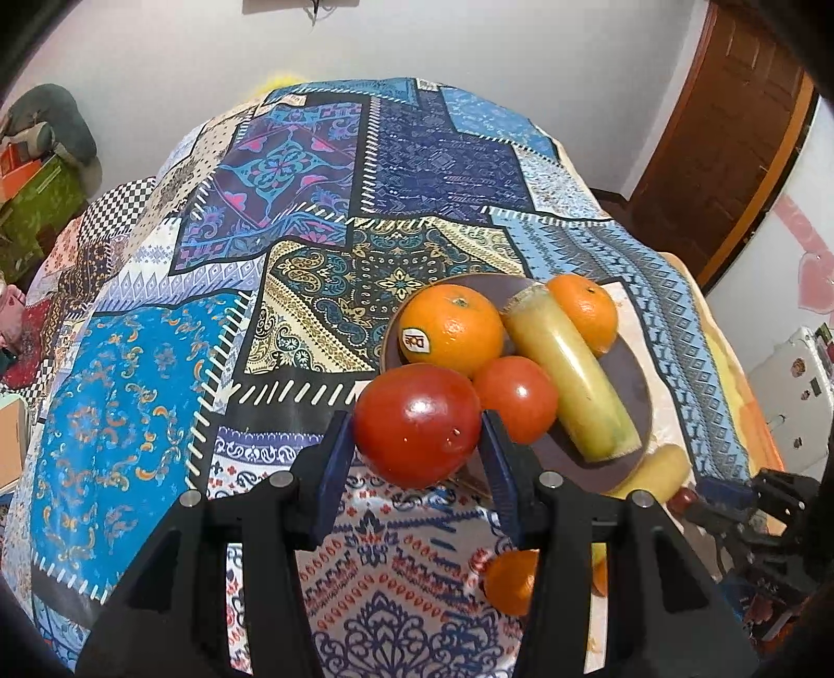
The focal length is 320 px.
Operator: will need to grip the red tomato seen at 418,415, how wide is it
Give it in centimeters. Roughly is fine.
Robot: 4 cm
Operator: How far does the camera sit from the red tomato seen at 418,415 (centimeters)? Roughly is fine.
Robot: 10 cm
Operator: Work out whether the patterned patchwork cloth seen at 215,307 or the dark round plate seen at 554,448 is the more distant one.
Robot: the patterned patchwork cloth
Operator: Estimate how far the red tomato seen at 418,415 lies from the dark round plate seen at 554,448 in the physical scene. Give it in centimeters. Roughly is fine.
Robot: 12 cm
